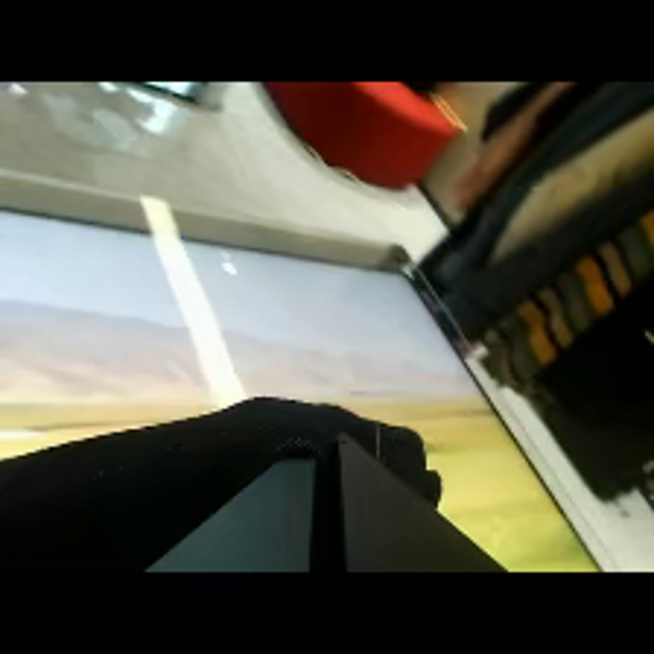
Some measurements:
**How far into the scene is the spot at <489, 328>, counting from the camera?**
Estimated at 1.43 meters.

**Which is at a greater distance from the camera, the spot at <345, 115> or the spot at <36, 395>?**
I'd go with the spot at <345, 115>.

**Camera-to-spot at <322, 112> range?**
Close to 1.72 meters.

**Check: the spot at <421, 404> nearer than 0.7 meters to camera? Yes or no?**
No.

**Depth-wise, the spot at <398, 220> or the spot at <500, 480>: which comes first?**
The spot at <500, 480> is closer.

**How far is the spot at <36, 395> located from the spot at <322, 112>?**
I'd say 1.23 meters.

